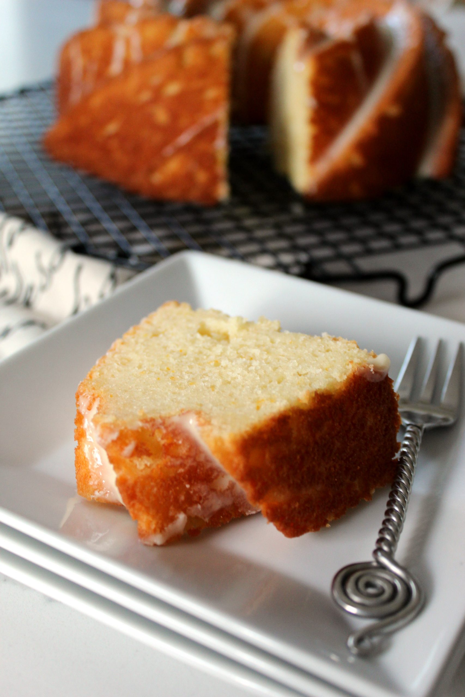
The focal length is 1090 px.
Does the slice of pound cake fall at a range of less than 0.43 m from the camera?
Yep.
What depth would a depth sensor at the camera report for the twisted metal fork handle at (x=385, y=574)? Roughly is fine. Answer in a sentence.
The twisted metal fork handle at (x=385, y=574) is at a depth of 0.30 m.
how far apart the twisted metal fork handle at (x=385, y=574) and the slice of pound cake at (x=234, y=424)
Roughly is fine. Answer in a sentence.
The estimated distance from the slice of pound cake at (x=234, y=424) to the twisted metal fork handle at (x=385, y=574) is 0.06 m.
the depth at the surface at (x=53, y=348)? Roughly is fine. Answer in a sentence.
The z-distance from the camera to the surface at (x=53, y=348) is 0.40 m.
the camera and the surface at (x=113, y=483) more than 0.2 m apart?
Yep.
